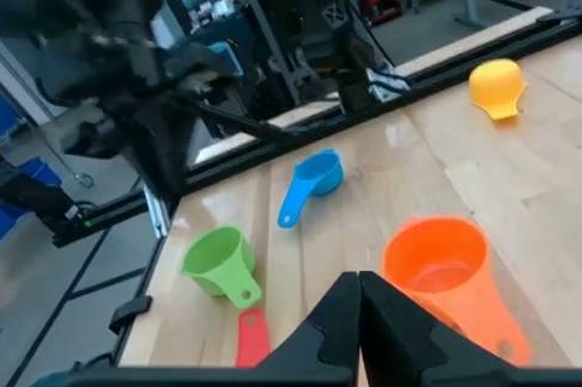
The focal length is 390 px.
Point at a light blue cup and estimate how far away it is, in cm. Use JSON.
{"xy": [317, 179], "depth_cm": 50.1}
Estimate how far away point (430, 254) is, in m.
0.347
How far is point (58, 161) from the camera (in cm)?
384.0
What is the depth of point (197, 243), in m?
0.467
